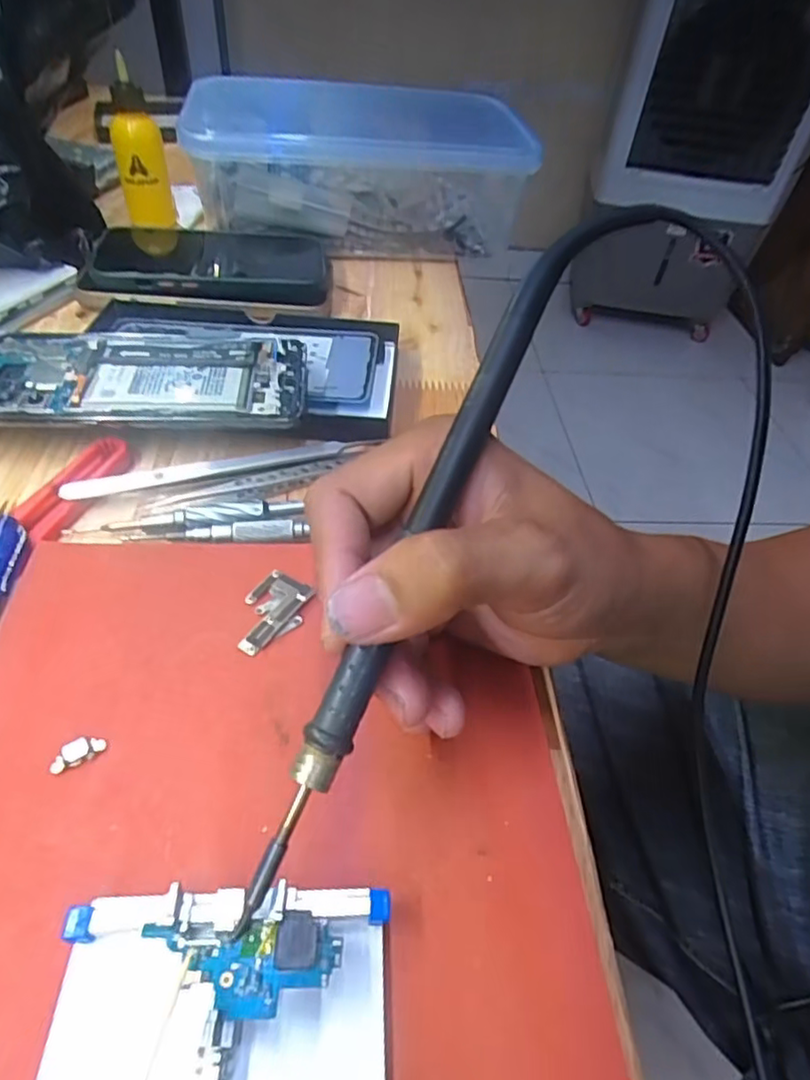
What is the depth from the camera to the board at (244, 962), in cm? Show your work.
Edges: (142, 937), (317, 920)
Actual size parallel to the image plane ≈ 4.3 cm
Size in pixels = √((317 - 142)² + (937 - 920)²) = 176 px
Focal length ≈ 610 px
Distance from the camera = focal length · actual size / size in pixels = 610 · 4.3 / 176 = 14.9 cm
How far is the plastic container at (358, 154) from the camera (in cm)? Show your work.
Edges: (177, 138), (540, 167)
Actual size parallel to the image plane ≈ 28.5 cm
Size in pixels = √((540 - 177)² + (167 - 138)²) = 364 px
Distance from the camera = focal length · actual size / size in pixels = 610 · 28.5 / 364 = 47.8 cm
